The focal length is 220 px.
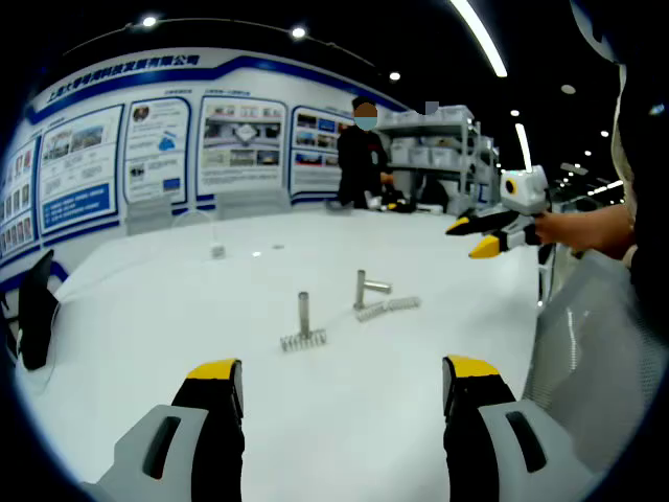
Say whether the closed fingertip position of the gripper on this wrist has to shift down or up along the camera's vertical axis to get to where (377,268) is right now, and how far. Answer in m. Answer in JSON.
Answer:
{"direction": "up", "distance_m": 0.033}

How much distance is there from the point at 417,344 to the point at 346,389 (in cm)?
10.9

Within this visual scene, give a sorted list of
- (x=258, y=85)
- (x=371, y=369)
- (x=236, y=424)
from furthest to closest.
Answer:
(x=258, y=85), (x=371, y=369), (x=236, y=424)

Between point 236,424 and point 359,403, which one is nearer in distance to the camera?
point 236,424

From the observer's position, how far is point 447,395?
0.255 ft

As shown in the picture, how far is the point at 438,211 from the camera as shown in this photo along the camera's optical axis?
5.290ft

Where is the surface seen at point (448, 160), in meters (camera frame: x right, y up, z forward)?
(1.254, 1.091, 2.133)

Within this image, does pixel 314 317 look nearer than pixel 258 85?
Yes

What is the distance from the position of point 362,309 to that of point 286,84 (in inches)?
102.84

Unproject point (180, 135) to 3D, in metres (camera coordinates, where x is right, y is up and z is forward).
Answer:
(-1.464, 1.117, 1.430)

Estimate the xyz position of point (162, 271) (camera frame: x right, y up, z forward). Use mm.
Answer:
(-401, -34, 387)

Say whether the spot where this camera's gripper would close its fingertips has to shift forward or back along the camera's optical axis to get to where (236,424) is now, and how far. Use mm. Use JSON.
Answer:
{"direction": "back", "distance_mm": 53}

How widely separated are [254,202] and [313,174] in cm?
156.7

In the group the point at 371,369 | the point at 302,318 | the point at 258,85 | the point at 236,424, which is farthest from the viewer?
the point at 258,85

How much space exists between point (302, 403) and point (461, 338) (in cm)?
21.2

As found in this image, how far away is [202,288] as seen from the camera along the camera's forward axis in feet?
1.12

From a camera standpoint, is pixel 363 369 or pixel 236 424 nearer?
pixel 236 424

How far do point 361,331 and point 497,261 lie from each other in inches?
21.67

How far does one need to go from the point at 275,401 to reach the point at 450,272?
450 millimetres

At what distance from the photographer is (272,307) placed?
30.8cm

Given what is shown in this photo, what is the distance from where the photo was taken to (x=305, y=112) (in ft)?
7.08

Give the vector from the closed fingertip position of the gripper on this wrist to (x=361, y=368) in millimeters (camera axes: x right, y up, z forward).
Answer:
(20, -57, 91)

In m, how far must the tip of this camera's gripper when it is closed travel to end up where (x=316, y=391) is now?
0.09

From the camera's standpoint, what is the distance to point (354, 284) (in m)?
0.40

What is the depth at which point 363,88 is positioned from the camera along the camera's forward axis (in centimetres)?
248.6

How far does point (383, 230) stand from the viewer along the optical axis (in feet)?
2.85

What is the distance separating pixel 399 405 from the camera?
0.527 feet
